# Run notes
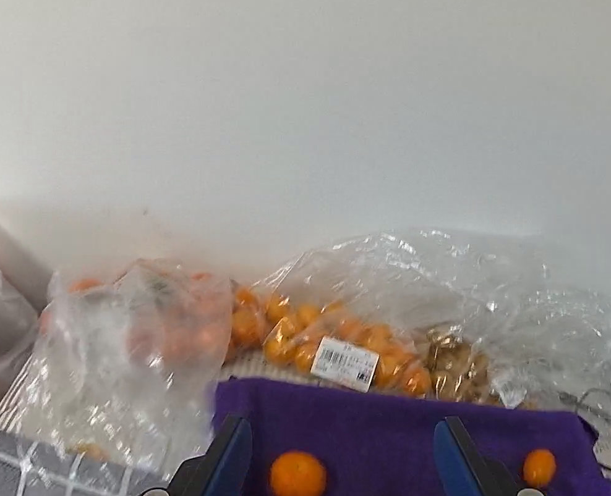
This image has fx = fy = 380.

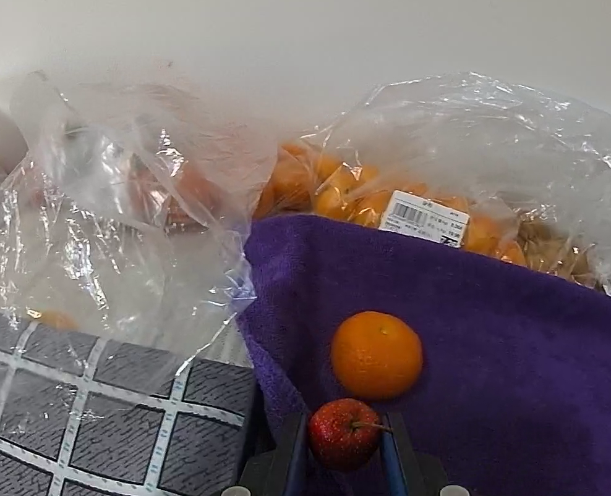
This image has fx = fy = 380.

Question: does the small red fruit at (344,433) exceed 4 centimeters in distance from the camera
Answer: Yes

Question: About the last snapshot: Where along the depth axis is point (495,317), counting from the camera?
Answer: 20.7 centimeters

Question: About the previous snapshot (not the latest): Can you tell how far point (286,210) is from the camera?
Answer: 38.8 centimeters

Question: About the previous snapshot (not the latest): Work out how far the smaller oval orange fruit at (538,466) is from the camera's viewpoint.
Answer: 24.0 centimeters

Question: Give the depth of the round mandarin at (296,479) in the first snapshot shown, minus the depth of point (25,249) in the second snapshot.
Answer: 5.5 centimeters

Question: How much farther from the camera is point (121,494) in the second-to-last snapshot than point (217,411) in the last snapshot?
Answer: 6.1 centimeters

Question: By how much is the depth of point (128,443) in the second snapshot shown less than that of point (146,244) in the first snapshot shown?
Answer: 29.7 centimeters

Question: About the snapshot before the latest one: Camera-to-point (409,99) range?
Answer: 33.1 centimeters

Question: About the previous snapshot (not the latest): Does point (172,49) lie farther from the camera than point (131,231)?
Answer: No

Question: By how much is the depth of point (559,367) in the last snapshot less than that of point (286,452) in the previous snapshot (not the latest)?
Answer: 7.4 centimeters

